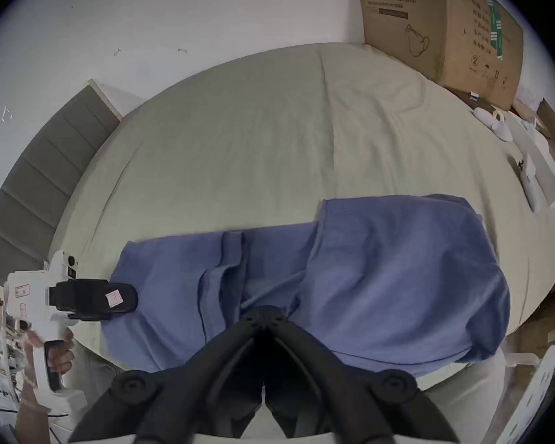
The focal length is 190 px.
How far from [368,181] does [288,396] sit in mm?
222

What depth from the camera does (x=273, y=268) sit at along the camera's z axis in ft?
0.57

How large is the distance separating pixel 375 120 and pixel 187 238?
339mm

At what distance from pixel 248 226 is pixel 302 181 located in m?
0.09

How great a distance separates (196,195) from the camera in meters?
0.26

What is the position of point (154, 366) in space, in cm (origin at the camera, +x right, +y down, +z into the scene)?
(-12.3, 14.8, 12.7)

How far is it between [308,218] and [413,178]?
0.501 feet

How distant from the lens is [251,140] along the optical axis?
0.29 meters

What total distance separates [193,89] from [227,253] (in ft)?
2.31

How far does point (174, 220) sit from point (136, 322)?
0.487 feet

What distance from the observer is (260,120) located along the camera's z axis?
12.54 inches

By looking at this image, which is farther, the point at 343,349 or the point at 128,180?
the point at 128,180

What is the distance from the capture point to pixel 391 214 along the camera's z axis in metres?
0.16

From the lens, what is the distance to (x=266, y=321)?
0.265ft

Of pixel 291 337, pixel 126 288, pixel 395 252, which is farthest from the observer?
pixel 126 288

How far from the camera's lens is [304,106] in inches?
12.54

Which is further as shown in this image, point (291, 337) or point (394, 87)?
point (394, 87)

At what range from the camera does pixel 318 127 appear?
0.28 meters

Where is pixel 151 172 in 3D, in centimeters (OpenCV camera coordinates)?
(-25.6, -10.6, 32.4)

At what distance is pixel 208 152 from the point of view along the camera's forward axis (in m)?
0.30

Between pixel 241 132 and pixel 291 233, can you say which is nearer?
pixel 291 233

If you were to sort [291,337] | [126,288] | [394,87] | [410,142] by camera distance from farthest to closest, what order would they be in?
[394,87], [410,142], [126,288], [291,337]

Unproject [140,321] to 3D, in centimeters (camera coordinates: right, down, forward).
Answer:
(-15.5, 11.3, 15.8)
